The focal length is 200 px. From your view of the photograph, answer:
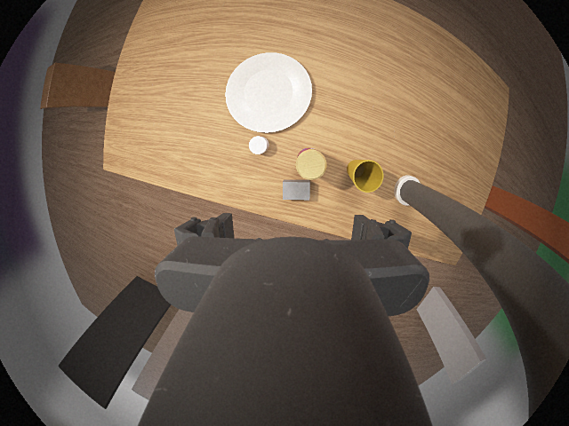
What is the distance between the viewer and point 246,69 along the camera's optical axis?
1.415 feet

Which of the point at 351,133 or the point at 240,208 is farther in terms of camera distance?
the point at 240,208

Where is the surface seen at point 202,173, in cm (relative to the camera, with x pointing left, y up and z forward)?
(24.7, 11.9, 55.6)

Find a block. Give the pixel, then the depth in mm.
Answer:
[296, 189], 517 mm

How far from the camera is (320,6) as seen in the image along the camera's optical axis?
345 mm

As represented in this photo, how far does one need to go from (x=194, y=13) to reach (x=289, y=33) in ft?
1.121

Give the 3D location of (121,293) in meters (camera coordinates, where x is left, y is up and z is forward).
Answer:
(1.879, -0.927, 1.618)

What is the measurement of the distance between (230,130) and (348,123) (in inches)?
12.59

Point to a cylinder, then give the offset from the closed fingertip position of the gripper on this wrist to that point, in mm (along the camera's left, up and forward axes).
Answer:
(259, 145), offset (71, 184, 334)

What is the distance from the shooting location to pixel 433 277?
1609mm

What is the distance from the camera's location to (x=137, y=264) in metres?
1.875

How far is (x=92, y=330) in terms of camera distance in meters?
1.044

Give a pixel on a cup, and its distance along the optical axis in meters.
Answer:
[365, 174], 0.496 meters

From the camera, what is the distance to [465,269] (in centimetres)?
155.3

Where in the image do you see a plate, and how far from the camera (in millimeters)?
[268,92], 459 millimeters

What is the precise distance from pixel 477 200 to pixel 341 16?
2.553 ft

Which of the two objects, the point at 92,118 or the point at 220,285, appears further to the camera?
the point at 92,118

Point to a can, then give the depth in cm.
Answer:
[310, 163], 40.5 cm

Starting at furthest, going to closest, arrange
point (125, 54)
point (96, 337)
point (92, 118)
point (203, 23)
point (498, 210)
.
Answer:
1. point (92, 118)
2. point (96, 337)
3. point (498, 210)
4. point (125, 54)
5. point (203, 23)

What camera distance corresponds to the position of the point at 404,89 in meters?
0.417

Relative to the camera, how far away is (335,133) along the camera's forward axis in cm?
48.8

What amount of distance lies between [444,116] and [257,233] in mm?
1427
